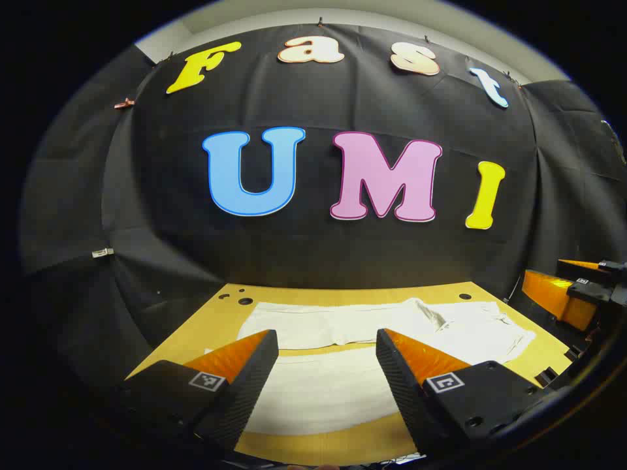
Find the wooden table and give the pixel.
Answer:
(329, 444)

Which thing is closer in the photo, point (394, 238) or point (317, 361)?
point (317, 361)

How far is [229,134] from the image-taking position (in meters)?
0.552

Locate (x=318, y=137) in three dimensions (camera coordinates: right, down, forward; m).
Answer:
(0.010, -0.326, 0.554)

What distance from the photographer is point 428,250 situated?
2.144 ft

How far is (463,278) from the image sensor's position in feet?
2.263

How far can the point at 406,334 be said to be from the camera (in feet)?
1.496

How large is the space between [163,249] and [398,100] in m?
1.049

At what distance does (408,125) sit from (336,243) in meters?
0.498

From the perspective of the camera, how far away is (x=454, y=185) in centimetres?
56.6

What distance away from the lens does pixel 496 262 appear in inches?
25.14

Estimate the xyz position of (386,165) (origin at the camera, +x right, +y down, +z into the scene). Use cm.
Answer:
(21.4, -23.8, 56.7)

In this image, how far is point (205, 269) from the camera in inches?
30.01

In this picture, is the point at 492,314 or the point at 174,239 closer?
the point at 492,314

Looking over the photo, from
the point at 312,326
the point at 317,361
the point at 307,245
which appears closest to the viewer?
the point at 317,361

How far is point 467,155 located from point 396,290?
24.73 inches

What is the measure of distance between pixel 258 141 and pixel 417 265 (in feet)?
2.330

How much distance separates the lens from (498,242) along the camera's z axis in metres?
0.607
